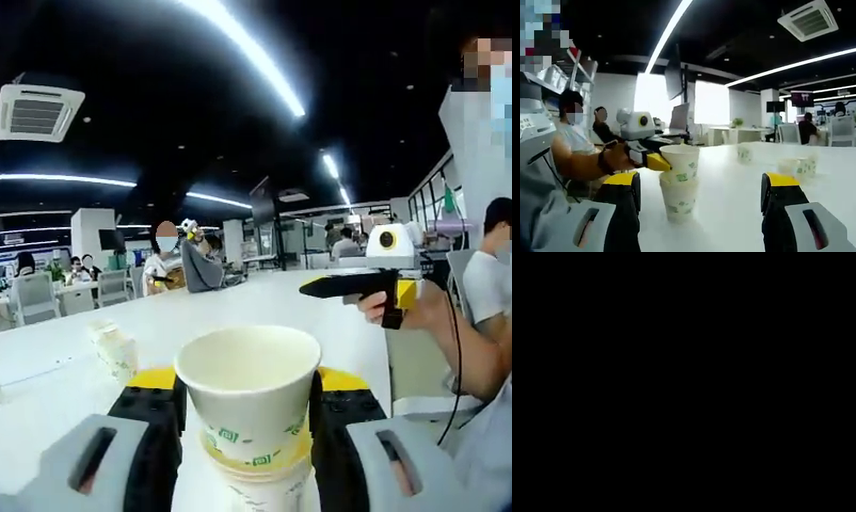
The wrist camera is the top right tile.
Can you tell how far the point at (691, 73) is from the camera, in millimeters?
5149 millimeters
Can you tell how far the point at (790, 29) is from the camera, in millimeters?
1546 millimeters
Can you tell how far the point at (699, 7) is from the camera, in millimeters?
1879 millimeters
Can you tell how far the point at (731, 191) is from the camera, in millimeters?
370 millimeters
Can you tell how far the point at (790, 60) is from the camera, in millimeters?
3200 millimeters
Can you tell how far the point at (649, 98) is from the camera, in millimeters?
4977 millimeters
